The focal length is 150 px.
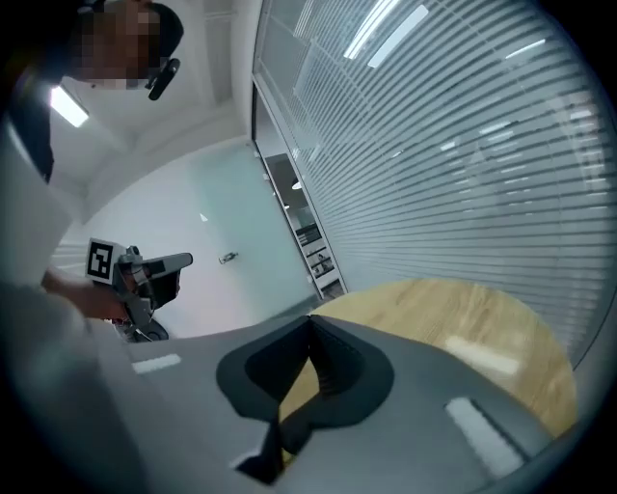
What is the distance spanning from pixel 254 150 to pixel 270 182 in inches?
20.25

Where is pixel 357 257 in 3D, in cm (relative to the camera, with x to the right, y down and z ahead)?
(24.9, 6.4, 73.9)

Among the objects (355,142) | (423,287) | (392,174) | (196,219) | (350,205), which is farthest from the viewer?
(196,219)

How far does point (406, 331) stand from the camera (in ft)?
0.772

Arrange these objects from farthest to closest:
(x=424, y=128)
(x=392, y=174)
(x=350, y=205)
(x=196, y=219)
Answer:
1. (x=196, y=219)
2. (x=350, y=205)
3. (x=392, y=174)
4. (x=424, y=128)

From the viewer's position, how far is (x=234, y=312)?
159.8 centimetres

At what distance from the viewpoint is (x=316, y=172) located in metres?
0.725

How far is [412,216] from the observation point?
385 millimetres

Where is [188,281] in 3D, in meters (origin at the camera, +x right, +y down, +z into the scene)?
(-1.449, 0.436, 1.420)

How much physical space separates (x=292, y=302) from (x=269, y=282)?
0.413m

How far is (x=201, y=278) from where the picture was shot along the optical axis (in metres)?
1.471

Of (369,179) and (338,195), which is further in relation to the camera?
(338,195)

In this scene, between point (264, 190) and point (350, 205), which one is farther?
point (264, 190)

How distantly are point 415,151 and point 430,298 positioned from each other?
1.210 ft

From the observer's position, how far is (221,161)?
1.510 m

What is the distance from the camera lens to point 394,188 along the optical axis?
1.300ft

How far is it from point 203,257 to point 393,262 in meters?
1.841

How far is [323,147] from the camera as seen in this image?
0.586 metres

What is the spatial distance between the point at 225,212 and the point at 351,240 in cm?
150.7

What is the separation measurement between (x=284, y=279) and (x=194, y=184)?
1.636 meters

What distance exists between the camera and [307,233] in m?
2.087

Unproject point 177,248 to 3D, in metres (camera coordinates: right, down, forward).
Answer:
(-1.561, 0.043, 1.378)

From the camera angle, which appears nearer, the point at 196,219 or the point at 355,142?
the point at 355,142
